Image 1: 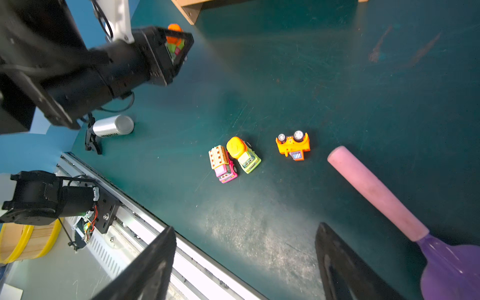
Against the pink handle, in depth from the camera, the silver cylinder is farther.
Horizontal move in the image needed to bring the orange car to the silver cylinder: left.
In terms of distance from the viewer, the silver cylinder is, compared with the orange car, farther.
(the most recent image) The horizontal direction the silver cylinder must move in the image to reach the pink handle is right.
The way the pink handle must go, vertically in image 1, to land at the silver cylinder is up.
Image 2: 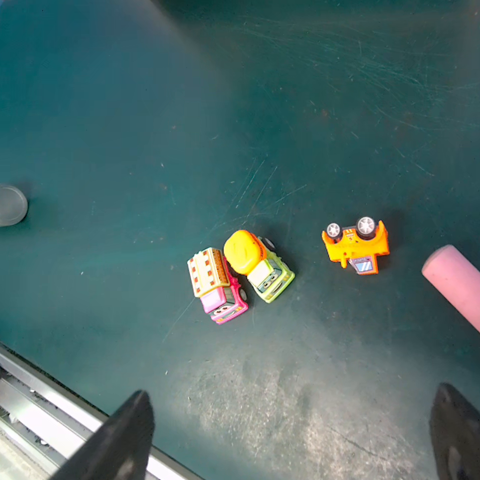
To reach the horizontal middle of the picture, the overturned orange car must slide left.
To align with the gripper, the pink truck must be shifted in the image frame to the right.
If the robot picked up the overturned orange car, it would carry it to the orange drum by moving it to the left in the frame.
